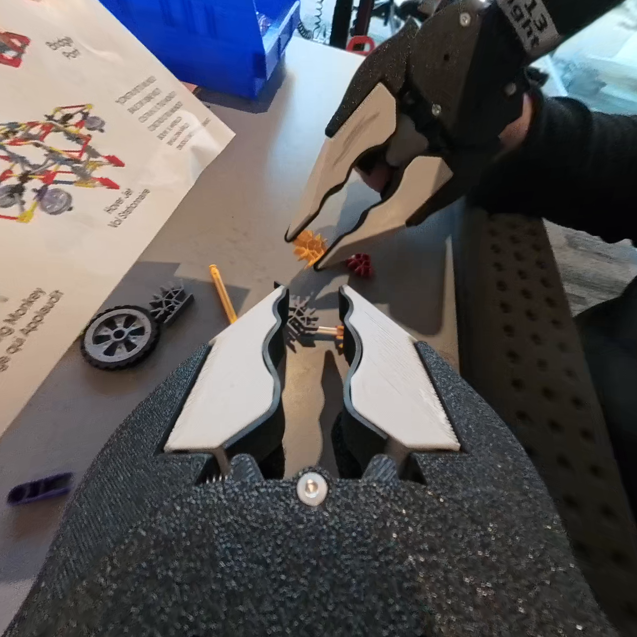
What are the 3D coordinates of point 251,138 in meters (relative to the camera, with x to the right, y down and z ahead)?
(-0.076, -0.205, 0.305)

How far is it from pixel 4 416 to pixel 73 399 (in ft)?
0.383

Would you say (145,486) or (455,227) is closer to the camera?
(145,486)

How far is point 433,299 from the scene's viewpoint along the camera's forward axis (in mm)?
238

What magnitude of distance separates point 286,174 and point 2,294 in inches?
10.55

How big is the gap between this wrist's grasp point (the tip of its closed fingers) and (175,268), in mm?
132

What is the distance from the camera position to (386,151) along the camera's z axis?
189 millimetres

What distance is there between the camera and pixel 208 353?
0.090 meters

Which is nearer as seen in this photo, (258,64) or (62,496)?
(62,496)

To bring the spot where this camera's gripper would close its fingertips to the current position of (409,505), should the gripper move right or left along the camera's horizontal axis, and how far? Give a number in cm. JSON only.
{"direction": "right", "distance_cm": 1.6}

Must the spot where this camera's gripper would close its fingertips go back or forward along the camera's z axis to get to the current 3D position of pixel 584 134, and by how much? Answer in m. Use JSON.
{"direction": "forward", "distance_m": 0.080}

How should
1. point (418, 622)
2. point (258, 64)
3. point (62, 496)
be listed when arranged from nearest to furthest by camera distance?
point (418, 622)
point (62, 496)
point (258, 64)

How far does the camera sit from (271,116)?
33.0 centimetres

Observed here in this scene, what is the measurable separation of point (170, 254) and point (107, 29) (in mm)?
136

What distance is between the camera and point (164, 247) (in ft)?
0.721

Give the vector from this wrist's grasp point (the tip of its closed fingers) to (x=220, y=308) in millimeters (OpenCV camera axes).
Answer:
(-75, 8, 51)

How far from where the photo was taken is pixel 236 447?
0.063m

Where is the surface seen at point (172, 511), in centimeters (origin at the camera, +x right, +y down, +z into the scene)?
(-2.6, 3.5, 4.8)

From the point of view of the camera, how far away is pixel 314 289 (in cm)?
22.4

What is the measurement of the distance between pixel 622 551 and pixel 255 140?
0.438 meters

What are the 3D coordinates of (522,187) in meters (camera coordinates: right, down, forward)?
(0.197, -0.127, 0.259)

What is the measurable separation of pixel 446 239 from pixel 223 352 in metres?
0.264

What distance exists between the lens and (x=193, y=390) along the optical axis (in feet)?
0.251

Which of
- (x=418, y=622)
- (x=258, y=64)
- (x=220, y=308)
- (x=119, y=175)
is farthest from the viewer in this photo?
(x=258, y=64)

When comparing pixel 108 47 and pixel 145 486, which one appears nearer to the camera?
pixel 145 486

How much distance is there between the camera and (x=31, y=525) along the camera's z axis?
134 mm

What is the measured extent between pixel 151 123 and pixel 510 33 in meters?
0.189
